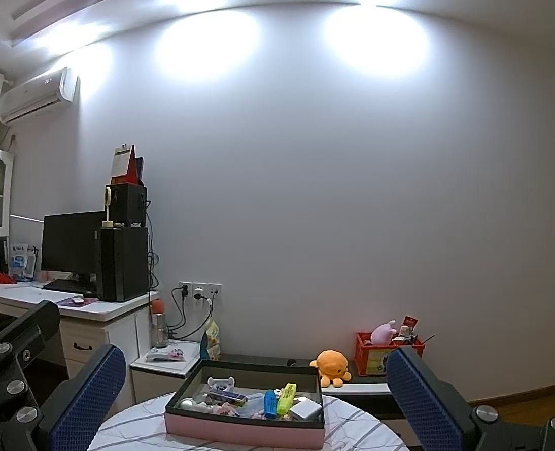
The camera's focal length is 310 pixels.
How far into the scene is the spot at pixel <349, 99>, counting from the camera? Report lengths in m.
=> approx. 1.60 m
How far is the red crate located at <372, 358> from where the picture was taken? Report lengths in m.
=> approx. 1.32 m
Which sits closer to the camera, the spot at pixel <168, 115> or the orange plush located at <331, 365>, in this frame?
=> the orange plush located at <331, 365>
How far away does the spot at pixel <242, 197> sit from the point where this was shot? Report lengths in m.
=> approx. 1.62 m
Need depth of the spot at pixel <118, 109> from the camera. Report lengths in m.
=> approx. 1.73 m
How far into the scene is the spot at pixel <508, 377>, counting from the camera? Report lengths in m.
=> approx. 1.43 m
